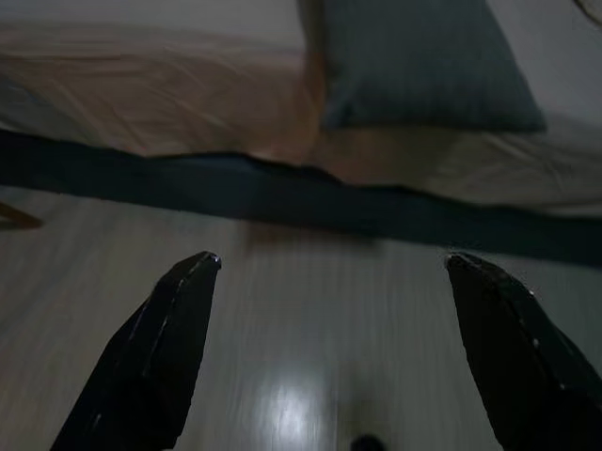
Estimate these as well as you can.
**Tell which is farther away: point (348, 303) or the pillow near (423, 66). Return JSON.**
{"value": "point (348, 303)"}

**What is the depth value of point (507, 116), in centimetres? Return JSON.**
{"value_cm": 44.1}

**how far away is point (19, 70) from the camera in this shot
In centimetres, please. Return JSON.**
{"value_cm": 55.0}

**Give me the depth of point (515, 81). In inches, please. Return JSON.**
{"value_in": 17.4}

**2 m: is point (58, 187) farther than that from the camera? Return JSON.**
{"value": false}

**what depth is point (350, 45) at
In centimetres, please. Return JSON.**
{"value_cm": 42.7}

